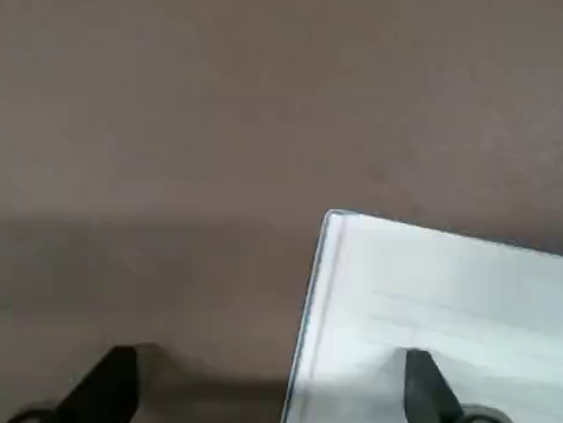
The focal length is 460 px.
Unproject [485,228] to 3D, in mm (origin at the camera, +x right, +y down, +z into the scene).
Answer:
(66, 6, 146)

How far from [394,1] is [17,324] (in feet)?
0.540

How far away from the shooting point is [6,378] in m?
0.155

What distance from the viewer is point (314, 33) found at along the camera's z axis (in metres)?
0.149

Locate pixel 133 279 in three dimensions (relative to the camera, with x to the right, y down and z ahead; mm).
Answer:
(-49, 22, 153)

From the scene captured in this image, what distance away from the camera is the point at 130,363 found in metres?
0.137

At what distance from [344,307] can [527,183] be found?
0.236ft

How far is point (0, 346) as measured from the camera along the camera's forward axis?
15.5cm

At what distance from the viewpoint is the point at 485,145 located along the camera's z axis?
146 mm

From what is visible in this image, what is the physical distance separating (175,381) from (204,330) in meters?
0.019

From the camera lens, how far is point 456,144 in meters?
0.147

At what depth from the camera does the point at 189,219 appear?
15.2 cm

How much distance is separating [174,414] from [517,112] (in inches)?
5.89

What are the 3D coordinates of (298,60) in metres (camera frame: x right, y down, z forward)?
(0.006, -0.049, 0.150)

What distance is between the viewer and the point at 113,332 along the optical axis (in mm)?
153

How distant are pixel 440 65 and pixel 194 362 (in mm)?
126

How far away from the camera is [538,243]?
0.476 feet

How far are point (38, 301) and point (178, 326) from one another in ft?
0.157
